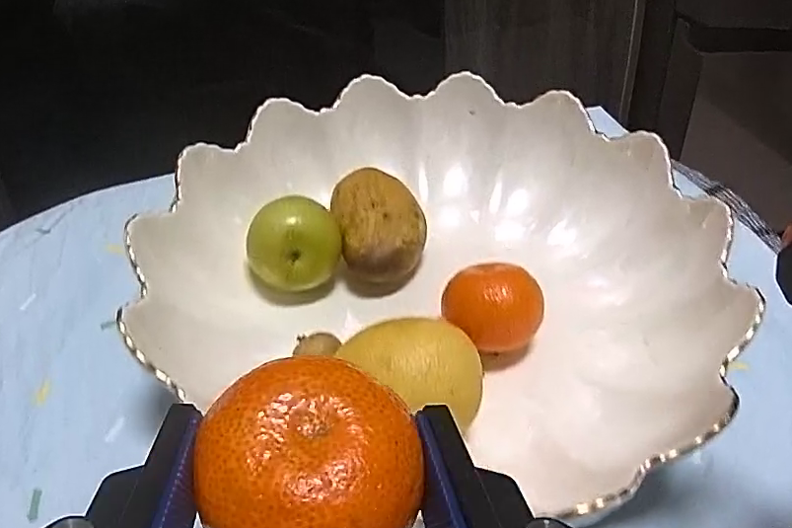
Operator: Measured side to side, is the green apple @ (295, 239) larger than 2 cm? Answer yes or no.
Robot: Yes.
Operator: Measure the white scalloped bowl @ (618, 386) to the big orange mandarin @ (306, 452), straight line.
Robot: 21.1 cm.
